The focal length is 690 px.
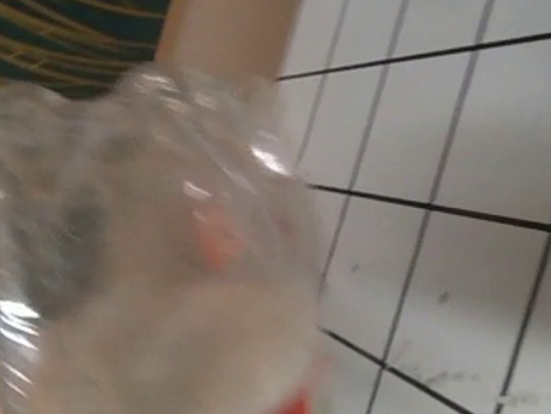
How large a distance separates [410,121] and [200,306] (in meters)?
0.389

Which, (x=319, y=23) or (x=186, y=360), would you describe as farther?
(x=319, y=23)

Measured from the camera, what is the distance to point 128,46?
2.369 feet

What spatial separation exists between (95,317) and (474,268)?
0.309m

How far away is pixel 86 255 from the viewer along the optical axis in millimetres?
93

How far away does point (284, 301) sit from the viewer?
3.89 inches

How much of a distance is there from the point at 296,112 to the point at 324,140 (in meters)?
0.074

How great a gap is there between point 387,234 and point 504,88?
0.390 feet

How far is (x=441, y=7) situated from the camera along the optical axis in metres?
0.467

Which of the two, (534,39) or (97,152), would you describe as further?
(534,39)

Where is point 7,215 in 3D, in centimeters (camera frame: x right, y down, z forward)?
(-3.5, 0.1, 9.0)

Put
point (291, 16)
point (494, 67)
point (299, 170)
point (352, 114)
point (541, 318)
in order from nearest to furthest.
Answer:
1. point (541, 318)
2. point (494, 67)
3. point (352, 114)
4. point (299, 170)
5. point (291, 16)

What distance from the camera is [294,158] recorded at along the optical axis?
0.614 metres

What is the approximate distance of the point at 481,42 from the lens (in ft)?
1.372

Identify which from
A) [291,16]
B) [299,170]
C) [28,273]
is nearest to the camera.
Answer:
[28,273]

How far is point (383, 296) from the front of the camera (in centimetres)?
43.8

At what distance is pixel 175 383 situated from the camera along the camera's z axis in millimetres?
93

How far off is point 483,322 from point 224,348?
28.5 cm

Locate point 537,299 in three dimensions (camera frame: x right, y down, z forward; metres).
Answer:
(0.124, 0.044, 0.326)

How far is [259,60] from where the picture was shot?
768mm

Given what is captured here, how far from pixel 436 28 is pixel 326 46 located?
0.166m

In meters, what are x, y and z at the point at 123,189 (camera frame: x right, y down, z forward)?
(-0.021, -0.002, 0.095)

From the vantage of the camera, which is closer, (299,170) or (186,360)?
(186,360)
